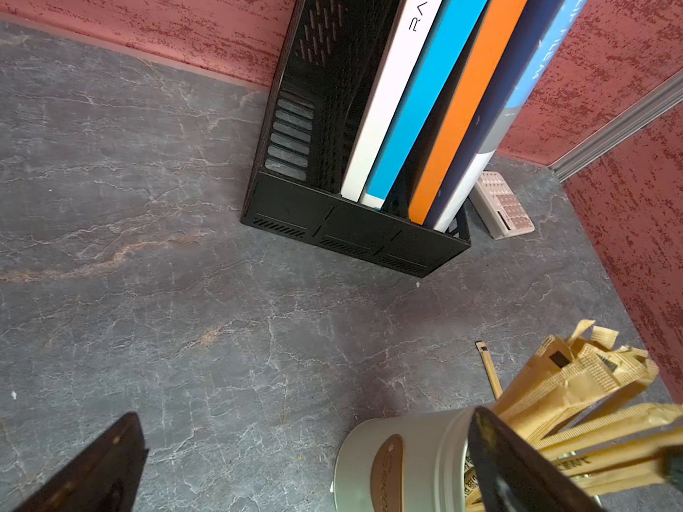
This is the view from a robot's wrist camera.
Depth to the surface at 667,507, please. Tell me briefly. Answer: Roughly 47.8 cm from the viewpoint.
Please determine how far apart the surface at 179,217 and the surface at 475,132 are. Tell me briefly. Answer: About 29.4 cm apart.
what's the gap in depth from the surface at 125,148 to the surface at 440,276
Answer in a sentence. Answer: The surface at 440,276 is farther by 13.7 cm.
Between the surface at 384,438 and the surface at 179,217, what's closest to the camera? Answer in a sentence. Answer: The surface at 384,438 is in front.
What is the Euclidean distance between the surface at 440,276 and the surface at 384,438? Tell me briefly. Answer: About 25.6 cm, straight-line.
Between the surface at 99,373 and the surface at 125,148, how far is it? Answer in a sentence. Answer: It's about 22.6 cm.
